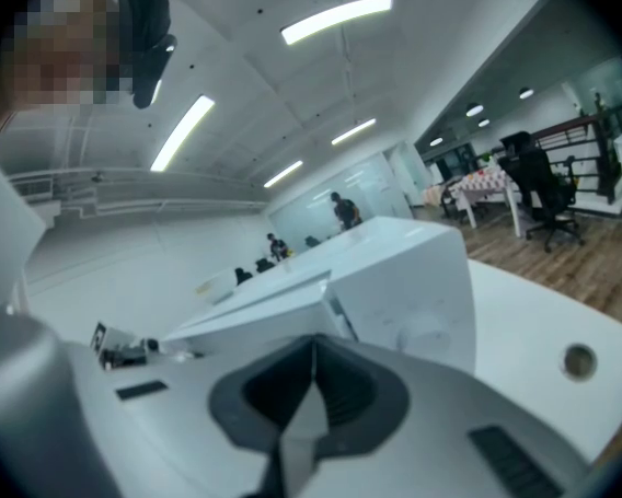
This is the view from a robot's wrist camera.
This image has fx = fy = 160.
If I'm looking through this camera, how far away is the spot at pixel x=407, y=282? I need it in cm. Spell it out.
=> ten centimetres
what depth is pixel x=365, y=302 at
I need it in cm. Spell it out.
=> eleven centimetres
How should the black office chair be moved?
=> Roll it gently on its wheels
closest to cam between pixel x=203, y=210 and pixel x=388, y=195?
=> pixel x=203, y=210
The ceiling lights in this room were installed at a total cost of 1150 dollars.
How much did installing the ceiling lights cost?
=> Installing the ceiling lights cost 1150 dollars.
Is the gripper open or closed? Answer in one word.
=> Closed
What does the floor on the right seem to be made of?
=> Wood or wood-look planks
